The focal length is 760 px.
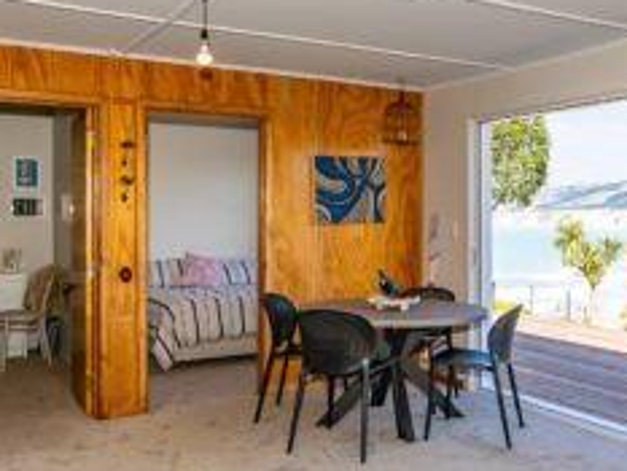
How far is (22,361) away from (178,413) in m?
2.67

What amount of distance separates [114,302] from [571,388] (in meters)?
3.22

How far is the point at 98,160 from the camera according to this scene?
5017 millimetres

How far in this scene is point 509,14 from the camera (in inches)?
148

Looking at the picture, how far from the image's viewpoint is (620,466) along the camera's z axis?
3.79 meters

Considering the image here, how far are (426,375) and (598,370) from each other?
2062mm

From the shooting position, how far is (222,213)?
319 inches

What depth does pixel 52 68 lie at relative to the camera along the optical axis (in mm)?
4887

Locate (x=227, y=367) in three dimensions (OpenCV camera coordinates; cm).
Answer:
(-70, 113, 670)

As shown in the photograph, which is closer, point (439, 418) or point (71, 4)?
point (71, 4)

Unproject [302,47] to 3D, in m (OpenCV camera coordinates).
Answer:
(-0.04, -1.16, 4.70)

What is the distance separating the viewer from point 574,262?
7646mm

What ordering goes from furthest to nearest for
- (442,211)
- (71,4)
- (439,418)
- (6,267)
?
(6,267), (442,211), (439,418), (71,4)

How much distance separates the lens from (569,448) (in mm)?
4118

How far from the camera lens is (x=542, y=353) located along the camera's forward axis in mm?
6501

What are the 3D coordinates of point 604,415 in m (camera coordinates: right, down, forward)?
(1.89, 1.17, 4.74)

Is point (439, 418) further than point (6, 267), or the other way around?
point (6, 267)

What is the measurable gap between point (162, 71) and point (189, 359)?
105 inches

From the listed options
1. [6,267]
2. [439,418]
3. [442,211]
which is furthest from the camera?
[6,267]

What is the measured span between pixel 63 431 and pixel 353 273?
226 cm

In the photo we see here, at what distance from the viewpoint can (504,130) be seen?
932cm

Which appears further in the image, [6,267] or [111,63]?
[6,267]

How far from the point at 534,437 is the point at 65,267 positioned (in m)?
4.47
